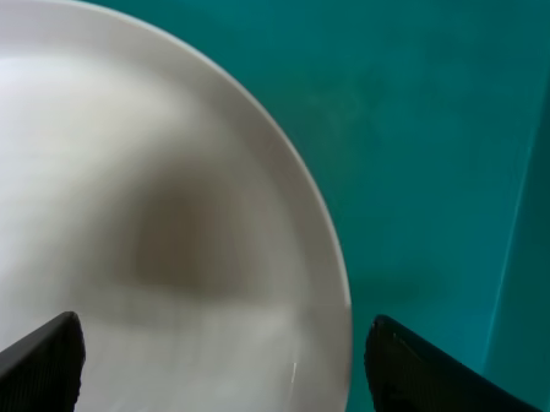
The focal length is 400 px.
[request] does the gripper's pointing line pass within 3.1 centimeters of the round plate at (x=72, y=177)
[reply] no
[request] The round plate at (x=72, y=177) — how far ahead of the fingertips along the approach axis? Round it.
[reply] 0.04 meters or so.
